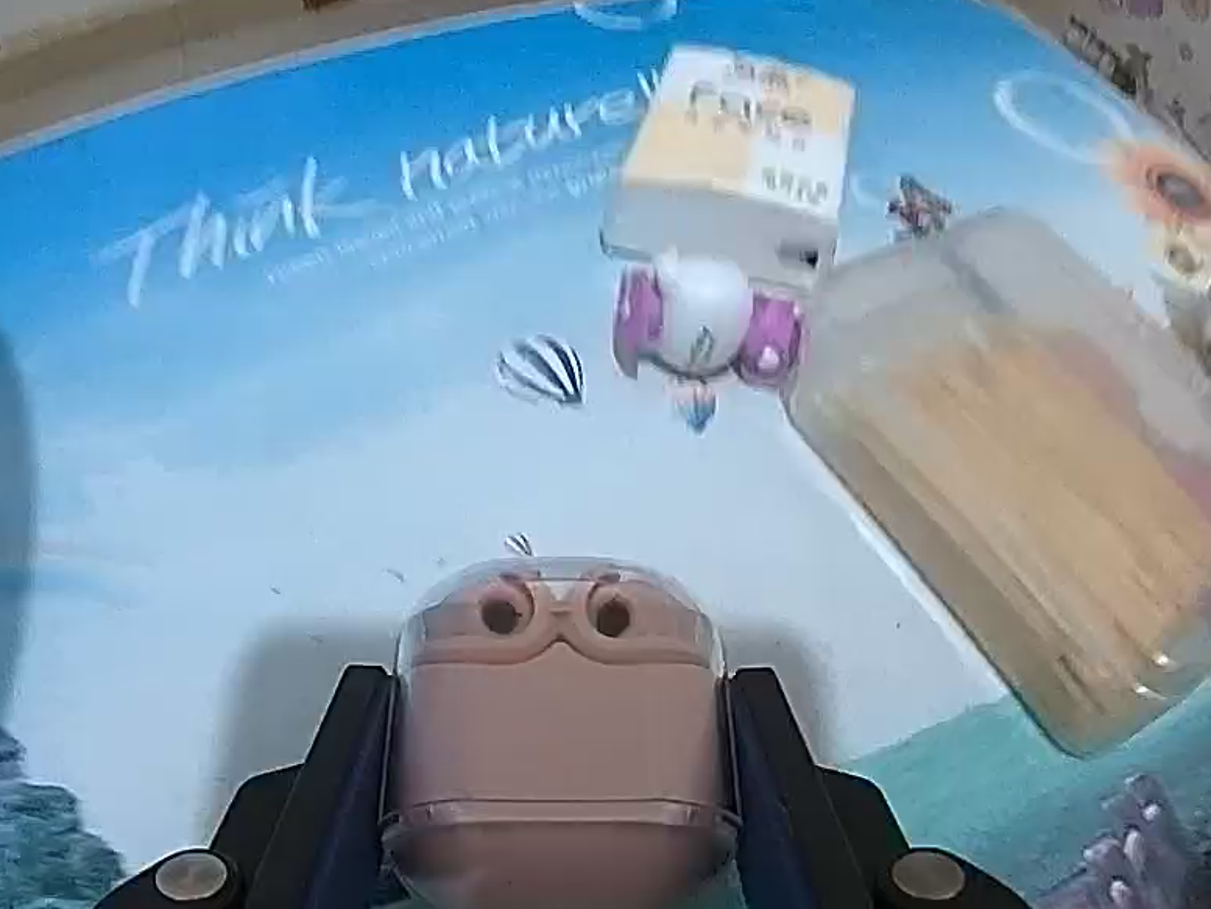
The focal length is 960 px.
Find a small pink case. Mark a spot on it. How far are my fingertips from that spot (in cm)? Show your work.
Where the fingertips would meet: at (558, 696), depth ≈ 13.1 cm
Small pink case: at (558, 766), depth ≈ 9.8 cm
Forward = object depth - fingertip depth = 9.8 - 13.1 = -3.3 cm
Right of the fingertips ≈ 0.0 cm
Down from the fingertips ≈ -0.1 cm
Total distance = sqrt(forward^2 + right^2 + down^2) = sqrt((-3.3)^2 + 0.0^2 + (-0.1)^2) = 3.3 cm
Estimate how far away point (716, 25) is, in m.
0.28
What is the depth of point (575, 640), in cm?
10.6
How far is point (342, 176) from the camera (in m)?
0.22
